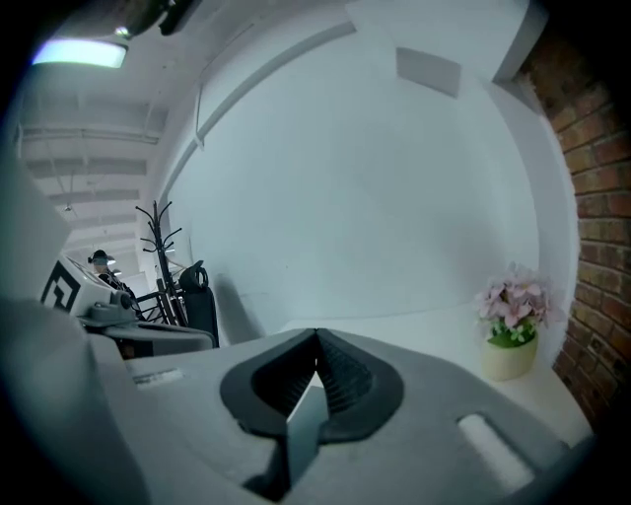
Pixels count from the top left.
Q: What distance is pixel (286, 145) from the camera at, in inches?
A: 23.5in
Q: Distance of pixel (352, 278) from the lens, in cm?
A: 55.8cm
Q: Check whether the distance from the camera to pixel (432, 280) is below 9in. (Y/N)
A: N
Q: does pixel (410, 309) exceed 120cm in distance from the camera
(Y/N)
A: N
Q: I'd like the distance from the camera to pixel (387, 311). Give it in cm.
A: 51.4cm
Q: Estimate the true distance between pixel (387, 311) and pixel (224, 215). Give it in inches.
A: 40.1in
